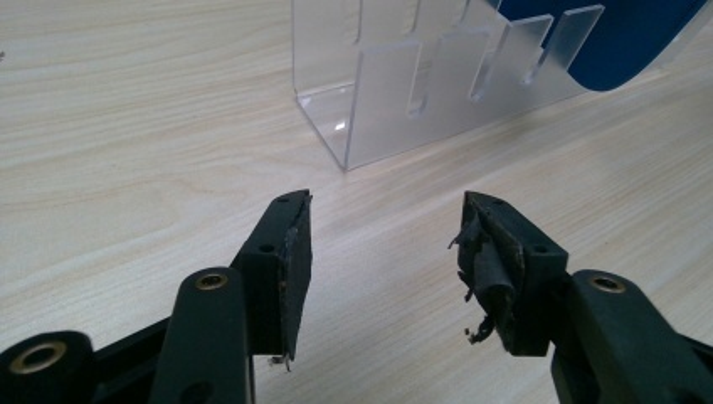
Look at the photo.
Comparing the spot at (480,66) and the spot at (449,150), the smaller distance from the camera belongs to the spot at (480,66).
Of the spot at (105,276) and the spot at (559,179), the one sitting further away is the spot at (559,179).
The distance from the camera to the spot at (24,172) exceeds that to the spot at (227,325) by 10.9 cm.
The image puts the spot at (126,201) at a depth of 16.5 cm.
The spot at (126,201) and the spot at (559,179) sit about 22.4 cm from each other.
